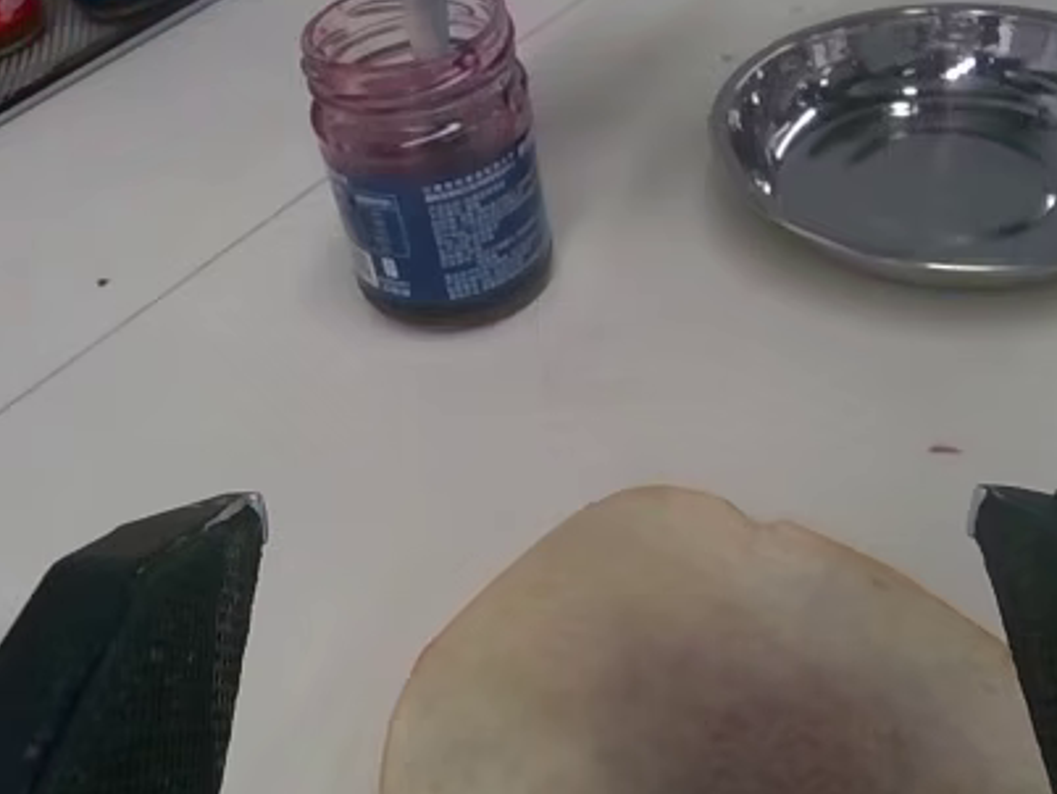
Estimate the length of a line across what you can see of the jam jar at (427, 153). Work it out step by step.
Actual span ≈ 5.2 cm
Edge pixels: (330, 170), (532, 136)
Apparent span = √((532 − 330)² + (170 − 136)²) = 205 px
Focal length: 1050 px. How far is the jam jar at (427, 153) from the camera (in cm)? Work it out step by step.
Depth = focal length × actual span / apparent span = 1050 × 5.2 / 205 = 26.6 cm
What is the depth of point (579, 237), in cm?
32.0
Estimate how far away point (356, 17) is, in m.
0.256
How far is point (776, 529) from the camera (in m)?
0.220
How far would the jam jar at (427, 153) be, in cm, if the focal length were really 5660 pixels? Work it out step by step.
Depth = focal length × actual span / apparent span = 5660 × 5.2 / 205 = 143.6 cm
